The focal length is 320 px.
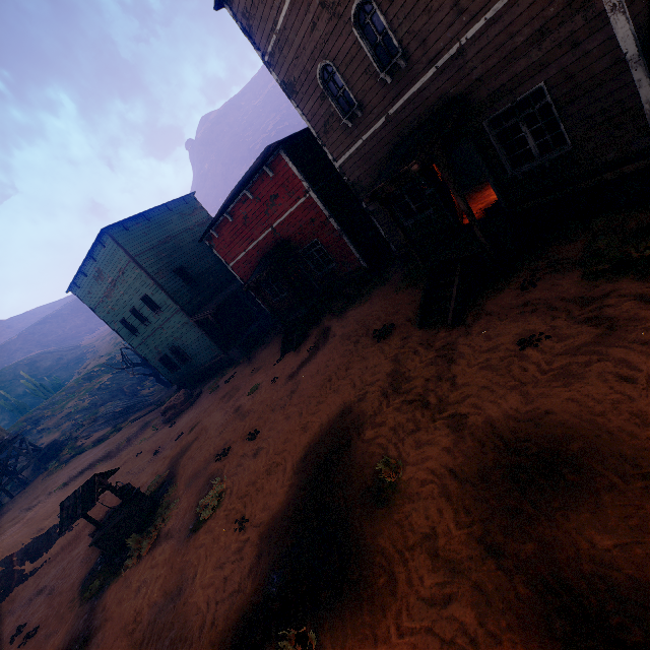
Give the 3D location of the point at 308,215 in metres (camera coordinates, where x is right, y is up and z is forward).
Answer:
(-0.74, 4.85, 14.45)

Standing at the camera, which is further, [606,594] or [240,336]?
[240,336]

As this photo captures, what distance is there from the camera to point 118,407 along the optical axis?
35031 millimetres

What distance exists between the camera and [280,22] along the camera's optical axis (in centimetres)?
962

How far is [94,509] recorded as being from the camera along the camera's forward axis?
1566cm

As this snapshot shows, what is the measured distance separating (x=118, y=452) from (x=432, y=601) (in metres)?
23.1

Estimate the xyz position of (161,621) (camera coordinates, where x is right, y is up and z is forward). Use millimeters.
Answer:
(-3352, -6088, 6684)

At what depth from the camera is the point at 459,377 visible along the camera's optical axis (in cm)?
658

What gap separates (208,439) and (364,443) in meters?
8.93

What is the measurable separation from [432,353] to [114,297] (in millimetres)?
22705

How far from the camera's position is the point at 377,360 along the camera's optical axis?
936cm

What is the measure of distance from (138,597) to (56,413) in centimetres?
4136

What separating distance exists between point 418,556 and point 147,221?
23515 millimetres

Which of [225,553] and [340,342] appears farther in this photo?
[340,342]

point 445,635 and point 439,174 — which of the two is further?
point 439,174

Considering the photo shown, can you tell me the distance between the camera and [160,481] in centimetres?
1342

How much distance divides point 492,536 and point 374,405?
12.7 feet

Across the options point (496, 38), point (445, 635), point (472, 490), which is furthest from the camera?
point (496, 38)

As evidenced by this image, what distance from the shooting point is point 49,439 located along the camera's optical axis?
113 feet

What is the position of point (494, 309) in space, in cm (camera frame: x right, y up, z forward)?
(396, 37, 761)

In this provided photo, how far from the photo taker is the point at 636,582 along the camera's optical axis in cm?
300

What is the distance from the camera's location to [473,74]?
7.38m

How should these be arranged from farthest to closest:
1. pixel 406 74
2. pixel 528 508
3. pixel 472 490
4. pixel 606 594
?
pixel 406 74, pixel 472 490, pixel 528 508, pixel 606 594
